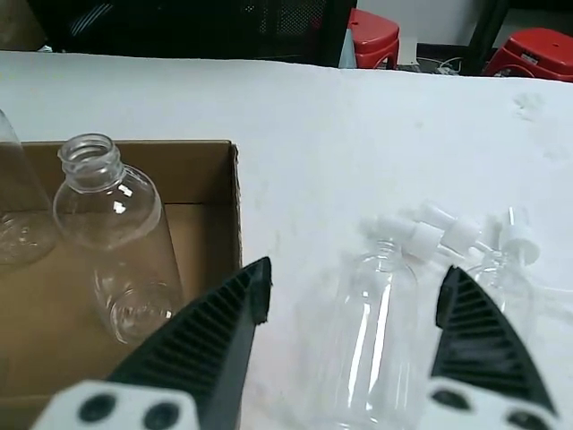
Q: Compared with the tabletop at 358,116, is the uncapped bottle at 107,223 farther from the camera? Return a boolean.
A: false
Q: Say which is more distant from the camera: pixel 324,93 or the spray-topped bottle at 375,331.
A: pixel 324,93
Q: please estimate depth for pixel 149,300
Measure in centimetres.
A: about 22.1 centimetres
Q: How long would a straight line from the tabletop at 358,116 to the spray-topped bottle at 375,331 be? Measure in centimetres.
A: about 25.2 centimetres
Q: What's the z-distance of the cardboard box at 236,206 from the camera? Measure in centimetres.
A: about 23.3 centimetres
Q: Pixel 278,245 or pixel 75,77: which one is farther away from the camera?
A: pixel 75,77
Q: Estimate how far from the lens pixel 413,246 is. Measure in centimetres.
A: about 28.8 centimetres
